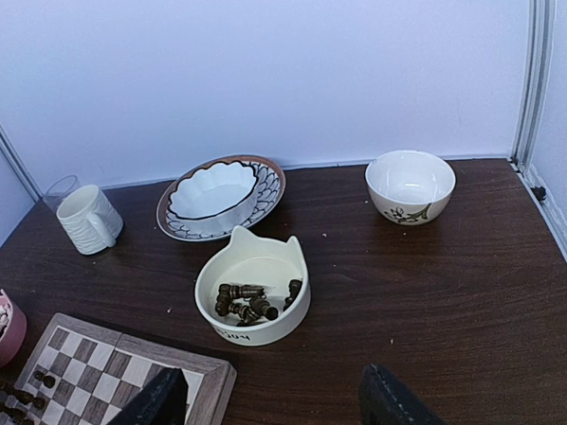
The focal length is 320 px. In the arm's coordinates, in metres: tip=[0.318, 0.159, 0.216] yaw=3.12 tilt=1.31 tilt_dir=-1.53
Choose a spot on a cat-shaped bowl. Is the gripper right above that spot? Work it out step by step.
Cat-shaped bowl: pixel (254, 260)
Spot straight below the gripper: below the image
Gap right in the image ~ -0.065 m
Gap up in the image ~ 0.234 m
Image right, in the arm's axes = (cos(yaw), sin(yaw)) = (cos(3.12), sin(3.12)) = (-1.000, 0.022)
Image up, in the arm's axes = (-sin(yaw), cos(yaw)) = (-0.022, -1.000)
Move = gap right * image right + gap up * image up = -0.065 * (-1.000, 0.022) + 0.234 * (-0.022, -1.000) = (0.060, -0.235) m
Target = tip + move = (0.318, 0.159) + (0.060, -0.235) = (0.378, -0.076) m
Distance to move = sqrt(0.060**2 + (-0.235)**2) = 0.243 m
Lined up (within 0.02 m)? 0.243 >= 0.02, so no
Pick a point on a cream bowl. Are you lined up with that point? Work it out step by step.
Cream bowl: pixel (410, 183)
Spot straight below the gripper: below the image
Gap right in the image ~ 0.160 m
Gap up in the image ~ 0.316 m
Image right, in the arm's axes = (cos(yaw), sin(yaw)) = (cos(3.12), sin(3.12)) = (-1.000, 0.022)
Image up, in the arm's axes = (-sin(yaw), cos(yaw)) = (-0.022, -1.000)
Move = gap right * image right + gap up * image up = 0.160 * (-1.000, 0.022) + 0.316 * (-0.022, -1.000) = (-0.167, -0.312) m
Target = tip + move = (0.318, 0.159) + (-0.167, -0.312) = (0.151, -0.153) m
Distance to move = sqrt((-0.167)**2 + (-0.312)**2) = 0.354 m
Lined up (within 0.02 m)? 0.354 >= 0.02, so no
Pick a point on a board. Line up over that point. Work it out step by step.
Board: pixel (100, 366)
Spot straight below the gripper: below the image
Gap right in the image ~ -0.243 m
Gap up in the image ~ 0.089 m
Image right, in the arm's axes = (cos(yaw), sin(yaw)) = (cos(3.12), sin(3.12)) = (-1.000, 0.022)
Image up, in the arm's axes = (-sin(yaw), cos(yaw)) = (-0.022, -1.000)
Move = gap right * image right + gap up * image up = -0.243 * (-1.000, 0.022) + 0.089 * (-0.022, -1.000) = (0.241, -0.094) m
Target = tip + move = (0.318, 0.159) + (0.241, -0.094) = (0.559, 0.065) m
Distance to move = sqrt(0.241**2 + (-0.094)**2) = 0.259 m
Lined up before the move (within 0.02 m)? 0.259 >= 0.02, so no
